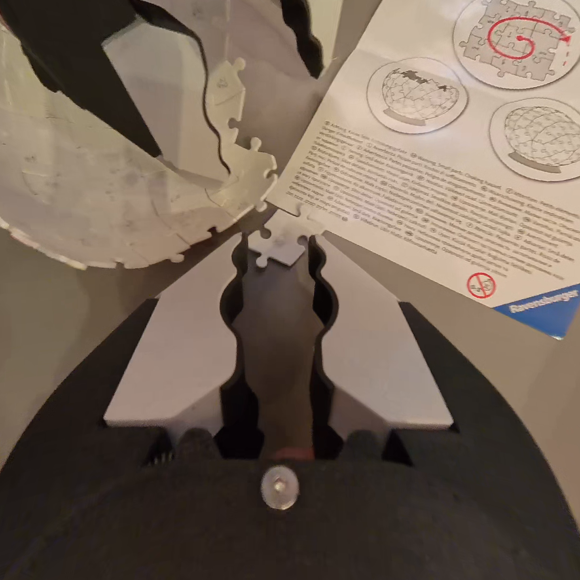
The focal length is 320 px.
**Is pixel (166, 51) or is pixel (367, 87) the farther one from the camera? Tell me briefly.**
It would be pixel (367, 87).

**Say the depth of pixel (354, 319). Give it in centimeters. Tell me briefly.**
About 8.9 cm from the camera.

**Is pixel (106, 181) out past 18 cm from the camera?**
no

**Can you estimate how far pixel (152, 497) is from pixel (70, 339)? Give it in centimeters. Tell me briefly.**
That's roughly 14.8 cm.

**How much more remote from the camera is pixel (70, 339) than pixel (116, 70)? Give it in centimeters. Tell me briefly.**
Something like 8.4 cm.

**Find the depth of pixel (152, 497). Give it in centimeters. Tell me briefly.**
Around 5.0 cm.

